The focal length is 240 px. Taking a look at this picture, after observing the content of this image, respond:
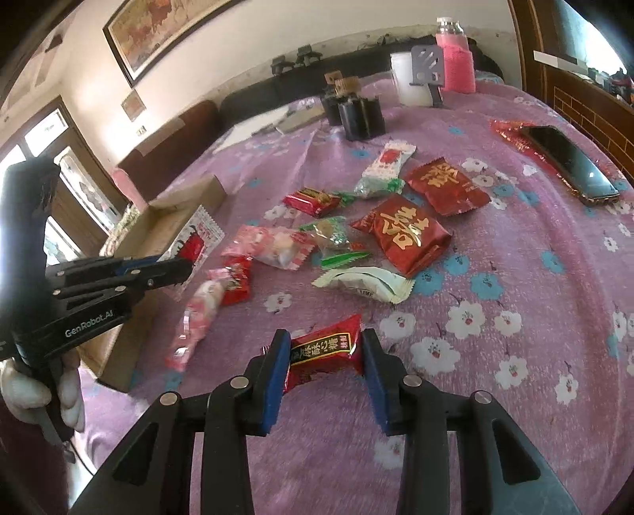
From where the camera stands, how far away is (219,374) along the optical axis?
0.507 feet

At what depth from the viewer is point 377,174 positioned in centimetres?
22.8

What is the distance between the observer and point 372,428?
10.7cm

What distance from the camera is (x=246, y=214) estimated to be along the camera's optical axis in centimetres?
27.2

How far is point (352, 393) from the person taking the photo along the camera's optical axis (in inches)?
4.83

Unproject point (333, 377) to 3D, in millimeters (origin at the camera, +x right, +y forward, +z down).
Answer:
(6, 132, 60)

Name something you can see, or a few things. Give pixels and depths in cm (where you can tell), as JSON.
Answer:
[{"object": "white cup", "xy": [408, 79], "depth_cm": 29.5}, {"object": "purple flowered cloth", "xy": [515, 277], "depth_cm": 12.5}, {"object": "red candy packet", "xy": [327, 353], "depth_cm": 10.7}, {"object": "phone", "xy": [571, 163]}, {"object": "pink bottle", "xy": [456, 60]}, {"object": "box", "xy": [159, 226], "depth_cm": 36.3}]

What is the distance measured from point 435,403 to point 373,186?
0.620 ft

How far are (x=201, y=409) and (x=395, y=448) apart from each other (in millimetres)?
93

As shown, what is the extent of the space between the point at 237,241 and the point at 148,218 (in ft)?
1.02

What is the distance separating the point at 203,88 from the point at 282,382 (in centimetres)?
222.8

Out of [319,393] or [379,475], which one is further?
[319,393]

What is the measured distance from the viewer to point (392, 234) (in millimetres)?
162

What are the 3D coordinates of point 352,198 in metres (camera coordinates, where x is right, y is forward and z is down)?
(0.027, 0.225, -0.071)

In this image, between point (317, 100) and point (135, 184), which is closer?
point (317, 100)

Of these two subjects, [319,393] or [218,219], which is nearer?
[319,393]

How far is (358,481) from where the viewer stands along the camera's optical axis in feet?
0.29

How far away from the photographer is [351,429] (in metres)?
0.11
